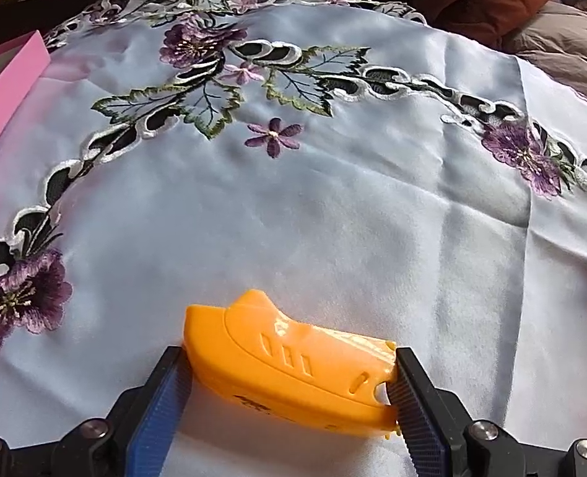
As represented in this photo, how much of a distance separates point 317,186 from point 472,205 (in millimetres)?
77

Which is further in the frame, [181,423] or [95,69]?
[95,69]

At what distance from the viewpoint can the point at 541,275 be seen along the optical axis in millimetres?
152

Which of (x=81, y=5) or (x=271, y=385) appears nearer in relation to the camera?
(x=271, y=385)

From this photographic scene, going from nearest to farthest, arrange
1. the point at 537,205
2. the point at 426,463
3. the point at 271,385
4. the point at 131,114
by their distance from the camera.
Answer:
the point at 426,463 → the point at 271,385 → the point at 537,205 → the point at 131,114

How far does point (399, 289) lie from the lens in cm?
14.3

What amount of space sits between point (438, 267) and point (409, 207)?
0.031 metres

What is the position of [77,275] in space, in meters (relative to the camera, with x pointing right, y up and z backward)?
(-0.086, -0.014, -0.133)

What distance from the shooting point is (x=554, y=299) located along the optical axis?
146mm

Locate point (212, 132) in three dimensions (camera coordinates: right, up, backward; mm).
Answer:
(-40, 53, -181)

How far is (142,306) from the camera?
0.130 metres

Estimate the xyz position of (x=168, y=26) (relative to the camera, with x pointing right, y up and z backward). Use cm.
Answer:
(-9.6, 16.7, -25.4)

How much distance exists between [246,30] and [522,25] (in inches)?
16.16

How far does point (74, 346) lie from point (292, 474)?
8.8 centimetres

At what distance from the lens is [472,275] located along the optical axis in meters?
0.149

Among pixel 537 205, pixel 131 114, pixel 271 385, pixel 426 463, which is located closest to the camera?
pixel 426 463

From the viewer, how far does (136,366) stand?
11.8cm

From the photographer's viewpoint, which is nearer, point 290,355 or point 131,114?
point 290,355

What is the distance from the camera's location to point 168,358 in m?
0.103

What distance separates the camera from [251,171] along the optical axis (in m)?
0.169

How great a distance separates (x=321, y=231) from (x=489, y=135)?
131mm

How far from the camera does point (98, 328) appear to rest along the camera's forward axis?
0.404 feet

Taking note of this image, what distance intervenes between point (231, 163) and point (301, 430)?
117mm
